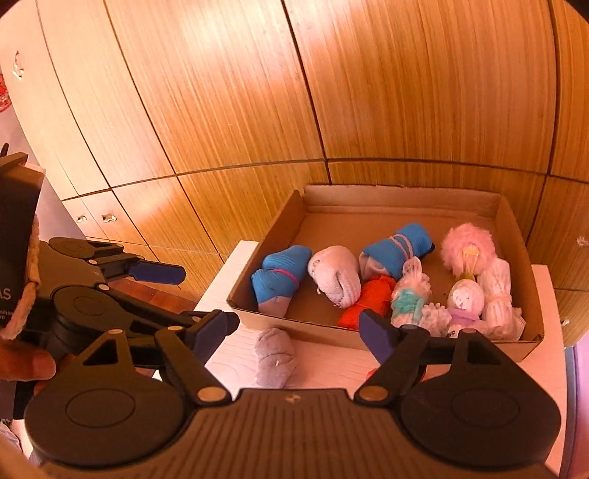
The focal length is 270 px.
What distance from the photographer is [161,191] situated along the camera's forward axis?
54.4 cm

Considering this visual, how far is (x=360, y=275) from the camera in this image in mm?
273

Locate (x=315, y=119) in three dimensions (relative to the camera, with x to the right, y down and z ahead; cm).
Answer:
(2.2, -16.6, 31.5)

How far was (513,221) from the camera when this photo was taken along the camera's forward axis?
0.758 feet

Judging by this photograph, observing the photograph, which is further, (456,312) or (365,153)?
(365,153)

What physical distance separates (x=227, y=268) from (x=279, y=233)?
88mm

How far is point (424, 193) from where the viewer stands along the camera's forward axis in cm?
32.1

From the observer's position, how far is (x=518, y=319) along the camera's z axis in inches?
7.01

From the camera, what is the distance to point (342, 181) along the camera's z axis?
1.201ft

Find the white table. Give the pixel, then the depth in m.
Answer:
[331,368], 0.228 m

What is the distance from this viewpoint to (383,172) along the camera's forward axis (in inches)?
13.09

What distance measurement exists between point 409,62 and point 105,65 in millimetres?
517

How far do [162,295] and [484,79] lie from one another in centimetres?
126.0

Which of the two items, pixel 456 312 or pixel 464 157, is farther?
pixel 464 157

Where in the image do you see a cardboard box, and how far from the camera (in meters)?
[268, 235], 0.317 meters

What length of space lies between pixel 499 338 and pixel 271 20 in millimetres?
398

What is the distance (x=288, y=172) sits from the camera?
391mm

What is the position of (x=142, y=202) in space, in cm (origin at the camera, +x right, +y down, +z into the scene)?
(-39.5, -12.2, 60.5)

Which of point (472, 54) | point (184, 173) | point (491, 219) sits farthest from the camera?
point (184, 173)
